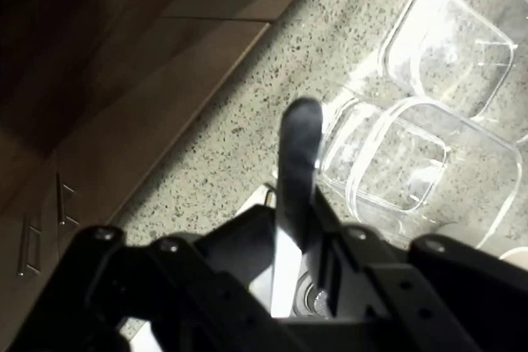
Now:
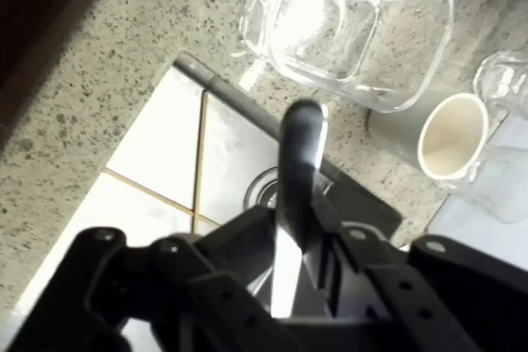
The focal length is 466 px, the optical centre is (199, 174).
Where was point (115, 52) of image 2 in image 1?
[208, 180]
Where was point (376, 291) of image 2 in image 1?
on the gripper
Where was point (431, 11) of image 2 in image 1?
[495, 156]
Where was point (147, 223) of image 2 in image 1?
hidden
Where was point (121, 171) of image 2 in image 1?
hidden
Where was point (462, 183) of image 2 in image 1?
hidden
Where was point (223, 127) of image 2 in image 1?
hidden
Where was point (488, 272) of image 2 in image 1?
on the gripper
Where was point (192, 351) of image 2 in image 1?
on the gripper
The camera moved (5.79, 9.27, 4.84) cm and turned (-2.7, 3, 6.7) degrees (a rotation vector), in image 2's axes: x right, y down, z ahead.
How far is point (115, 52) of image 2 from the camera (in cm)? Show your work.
In image 1: (208, 180)
Lens distortion: small
With the camera's turn undone = (208, 180) rotated by (2.7, -3, -6.7) degrees = (183, 158)
Parallax in y = 158 − 52 = 106 px
Pixels from centre = 158 − 174 = -16 px
Depth = (focal length × move down − pixels from centre × move ahead) / parallax = (466 × 9.27 − (-16) × 4.84) / 106 = (4319.82 − (-77.44)) / 106 = 4397.26 / 106 = 41.5 cm
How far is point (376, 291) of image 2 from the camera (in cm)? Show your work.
In image 1: it moves with the camera, so can't triangulate
Depth ≈ 9.8 cm
